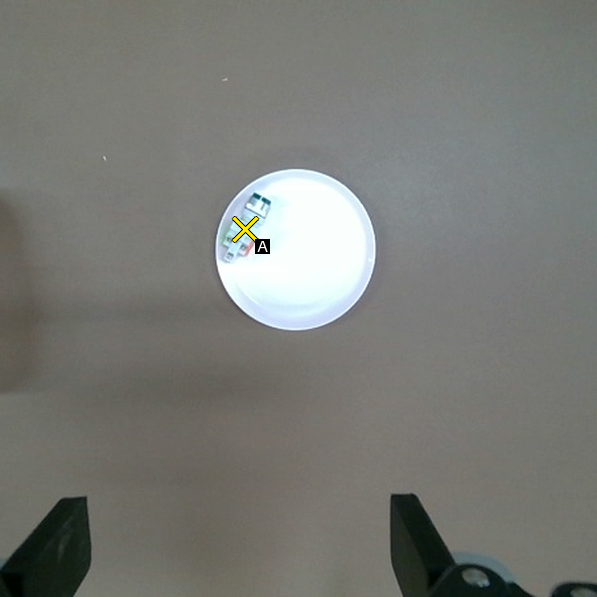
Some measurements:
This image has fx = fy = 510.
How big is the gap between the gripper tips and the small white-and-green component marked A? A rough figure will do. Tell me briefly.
Right now, the small white-and-green component marked A is 45 centimetres from the gripper tips.
